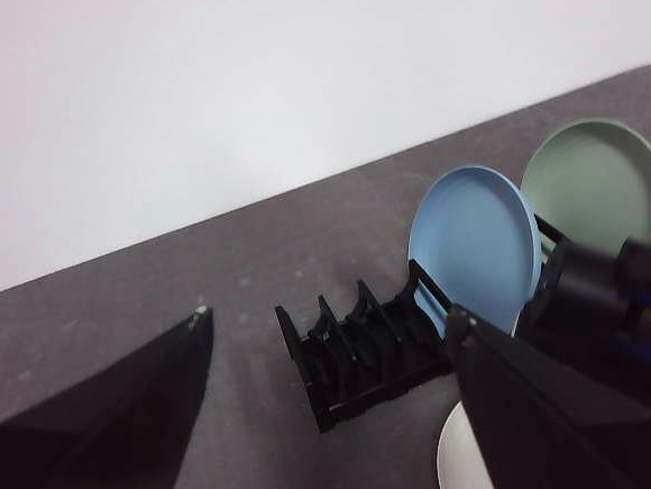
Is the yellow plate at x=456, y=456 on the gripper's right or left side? right
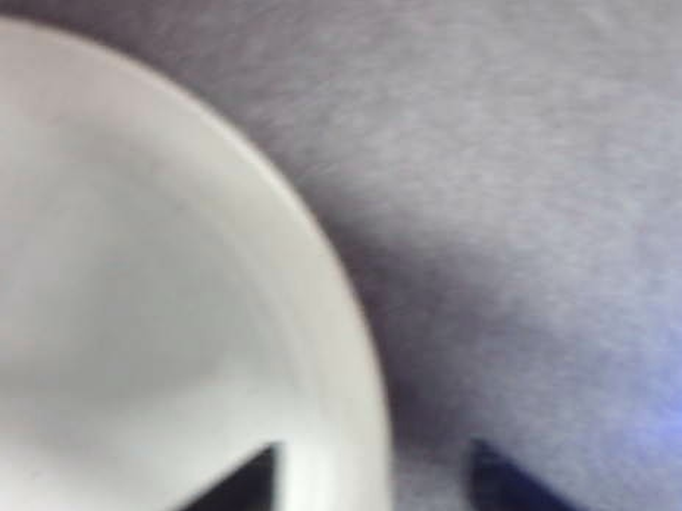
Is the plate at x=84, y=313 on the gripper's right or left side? left
